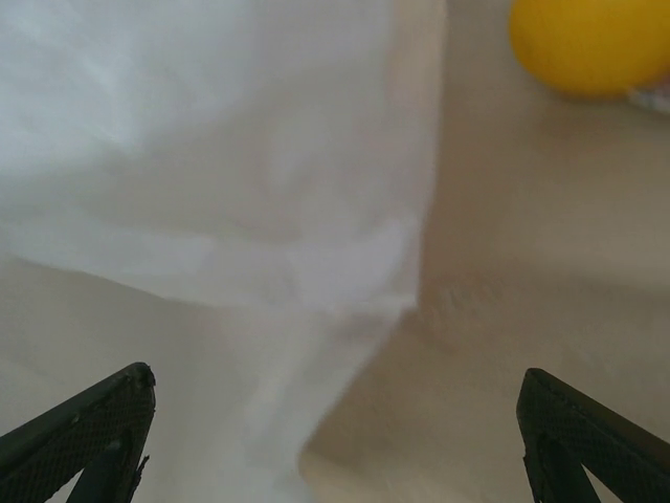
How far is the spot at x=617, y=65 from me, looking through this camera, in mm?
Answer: Somewhere near 162 millimetres.
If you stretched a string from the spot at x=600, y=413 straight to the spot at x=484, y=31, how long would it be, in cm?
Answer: About 27.2 centimetres, straight-line.
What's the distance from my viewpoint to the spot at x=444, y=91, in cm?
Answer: Looks like 26.7 centimetres.
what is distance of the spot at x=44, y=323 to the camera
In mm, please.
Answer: The camera is 385 millimetres from the spot at x=44, y=323.
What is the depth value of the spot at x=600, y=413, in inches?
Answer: Estimated at 2.8 inches.
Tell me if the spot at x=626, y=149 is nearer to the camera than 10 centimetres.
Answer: No
